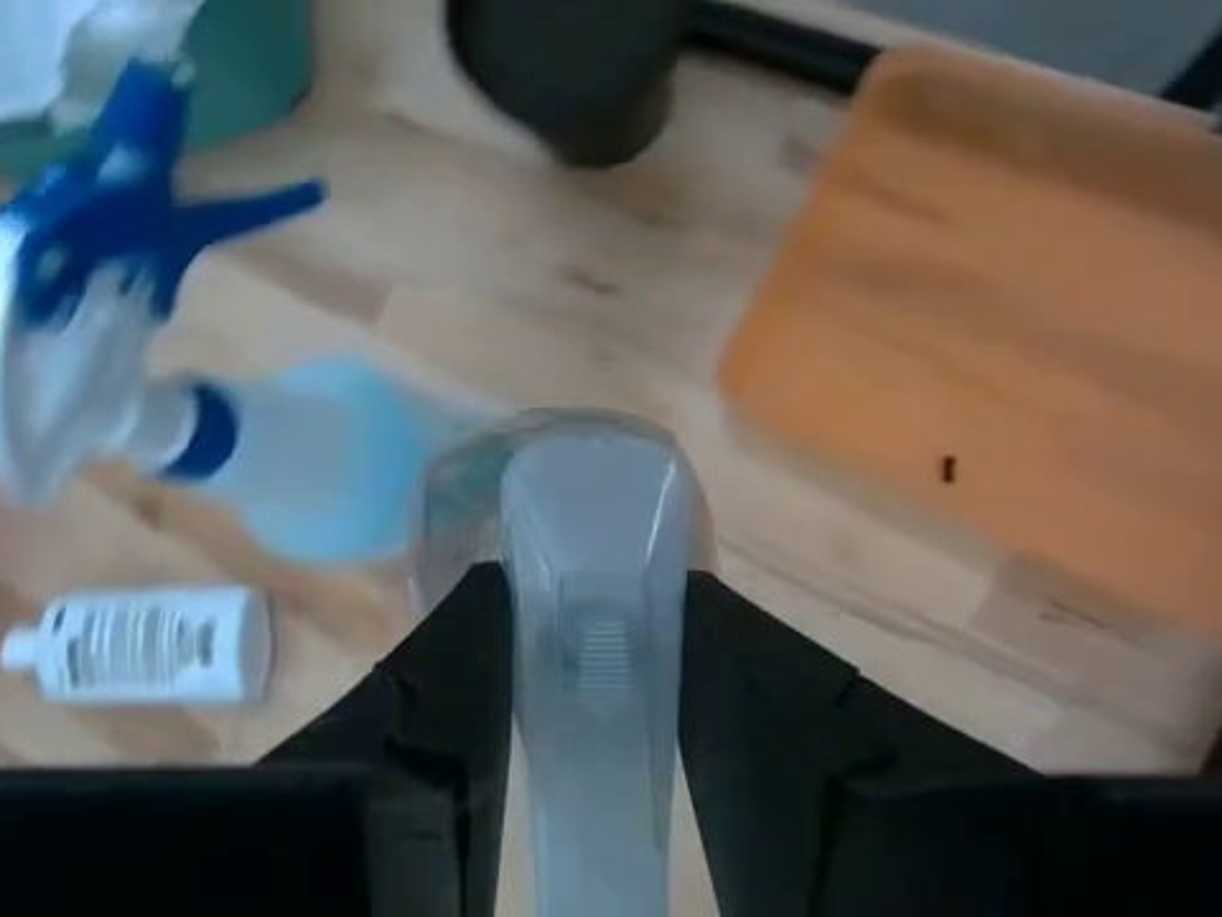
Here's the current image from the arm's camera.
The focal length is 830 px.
Input: Which side of the bottle seen at (154, 645) would you tap to send it away from the middle of the picture, left or right?
Output: right
Input: Suppose the image is mirrored across its horizontal midline. Is the bottle seen at (154, 645) then right or left of centre?
Output: left
